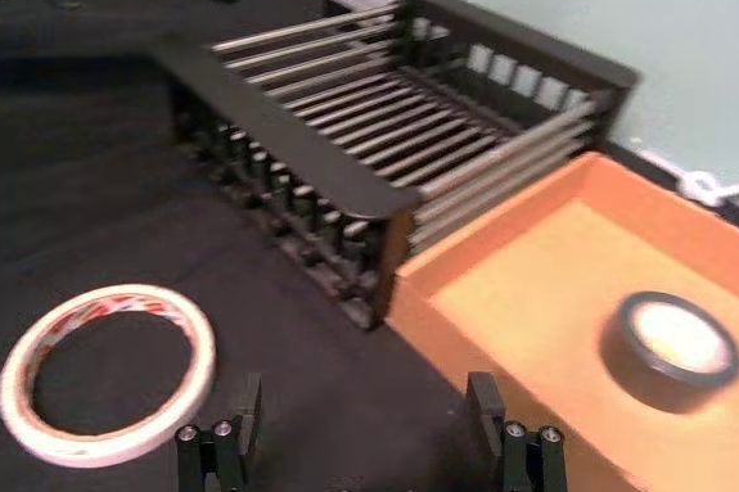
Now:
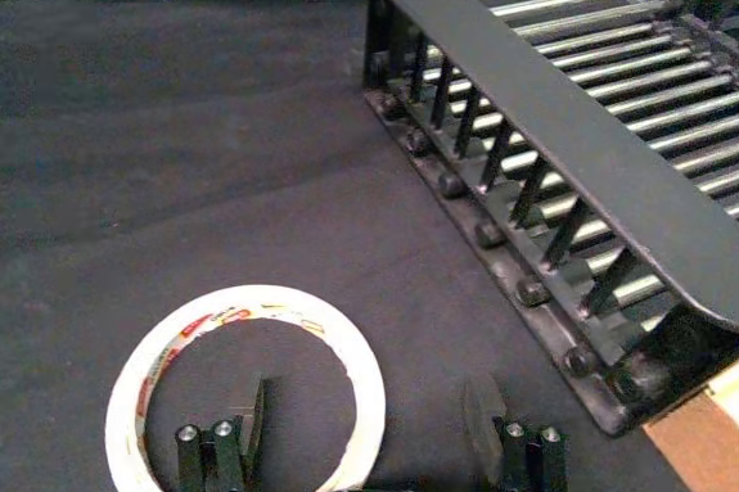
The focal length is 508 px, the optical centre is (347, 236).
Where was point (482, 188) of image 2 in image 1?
[265, 195]
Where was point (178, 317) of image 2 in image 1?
[46, 321]
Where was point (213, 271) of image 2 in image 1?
[72, 288]
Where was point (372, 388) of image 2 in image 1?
[205, 339]
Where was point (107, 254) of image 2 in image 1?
out of view
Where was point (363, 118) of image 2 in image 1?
[179, 164]
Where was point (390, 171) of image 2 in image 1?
[204, 198]
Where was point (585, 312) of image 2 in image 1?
[337, 257]
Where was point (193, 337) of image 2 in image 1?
[62, 334]
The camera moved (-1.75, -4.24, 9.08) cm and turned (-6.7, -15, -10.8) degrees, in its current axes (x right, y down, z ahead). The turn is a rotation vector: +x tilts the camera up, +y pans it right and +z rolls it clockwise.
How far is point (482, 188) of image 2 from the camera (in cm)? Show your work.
In image 1: (265, 195)
Lens distortion: small
With the camera's turn undone = (265, 195) rotated by (6.7, 15, 10.8) degrees = (413, 132)
Parallax in x = 413 - 482 = -69 px
Pixels from centre = 413 - 347 = 66 px
Depth = (focal length × move right - pixels from centre × move ahead) / parallax = (508 × (-1.75) - 66 × 9.08) / (-69) = (-889 - 599.28) / (-69) = -1488.28 / (-69) = 21.6 cm
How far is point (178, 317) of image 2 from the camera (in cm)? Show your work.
In image 1: (46, 321)
Lens distortion: small
With the camera's turn undone = (46, 321) rotated by (6.7, 15, 10.8) degrees = (202, 216)
Parallax in y = 216 - 317 = -101 px
Pixels from centre = 216 - 236 = -20 px
Depth = (focal length × move down - pixels from centre × move ahead) / parallax = (508 × (-4.24) - (-20) × 9.08) / (-101) = (-2153.92 - (-181.6)) / (-101) = -1972.32 / (-101) = 19.5 cm
